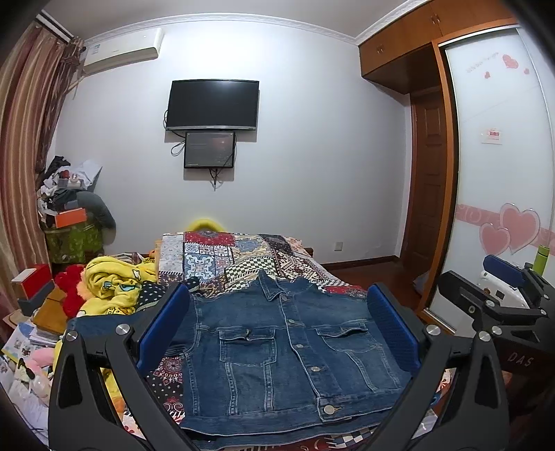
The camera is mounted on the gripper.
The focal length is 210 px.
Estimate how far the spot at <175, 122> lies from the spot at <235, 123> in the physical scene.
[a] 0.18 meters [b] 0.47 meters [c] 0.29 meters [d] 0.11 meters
[b]
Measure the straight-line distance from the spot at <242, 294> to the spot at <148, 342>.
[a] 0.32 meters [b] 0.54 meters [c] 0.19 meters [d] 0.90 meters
[b]
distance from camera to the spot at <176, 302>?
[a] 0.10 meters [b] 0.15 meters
[a]
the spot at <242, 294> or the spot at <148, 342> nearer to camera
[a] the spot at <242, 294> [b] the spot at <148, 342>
[b]
